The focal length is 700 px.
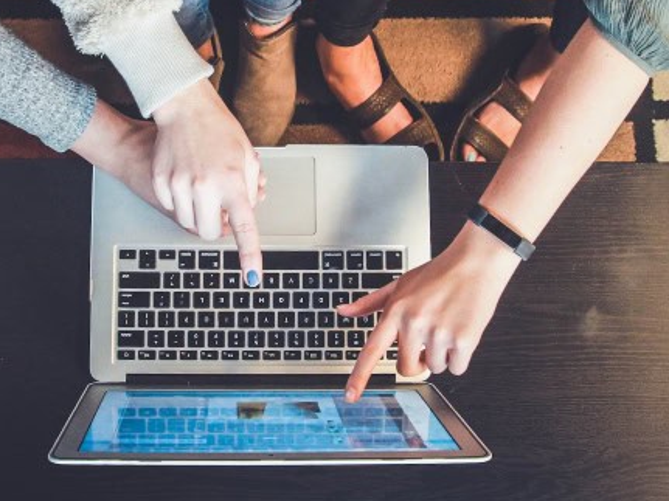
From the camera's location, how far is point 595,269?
30.0 inches

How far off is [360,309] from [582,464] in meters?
0.28

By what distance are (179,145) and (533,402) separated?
441 millimetres

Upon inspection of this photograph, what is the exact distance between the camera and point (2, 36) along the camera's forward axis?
2.02 ft

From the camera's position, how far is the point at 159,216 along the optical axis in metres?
0.70

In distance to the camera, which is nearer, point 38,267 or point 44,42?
point 38,267

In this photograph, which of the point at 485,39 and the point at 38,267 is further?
the point at 485,39

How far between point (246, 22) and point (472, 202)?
0.53 meters

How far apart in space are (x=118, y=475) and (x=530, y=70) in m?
0.96

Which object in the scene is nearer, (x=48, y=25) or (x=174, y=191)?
(x=174, y=191)

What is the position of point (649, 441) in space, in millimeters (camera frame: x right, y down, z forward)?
(315, 193, 752)

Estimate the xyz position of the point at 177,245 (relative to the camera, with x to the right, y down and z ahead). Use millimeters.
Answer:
(-158, -5, 693)

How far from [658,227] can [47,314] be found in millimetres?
637

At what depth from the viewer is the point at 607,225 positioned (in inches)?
30.1

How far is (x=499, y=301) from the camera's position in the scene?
752mm

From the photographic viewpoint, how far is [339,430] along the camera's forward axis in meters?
0.62

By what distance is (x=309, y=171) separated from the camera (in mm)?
728

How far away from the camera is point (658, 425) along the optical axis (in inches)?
29.7

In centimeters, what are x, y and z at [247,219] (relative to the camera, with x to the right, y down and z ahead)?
(-8, -3, 64)

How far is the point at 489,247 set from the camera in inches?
26.7

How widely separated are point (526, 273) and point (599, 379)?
129 mm
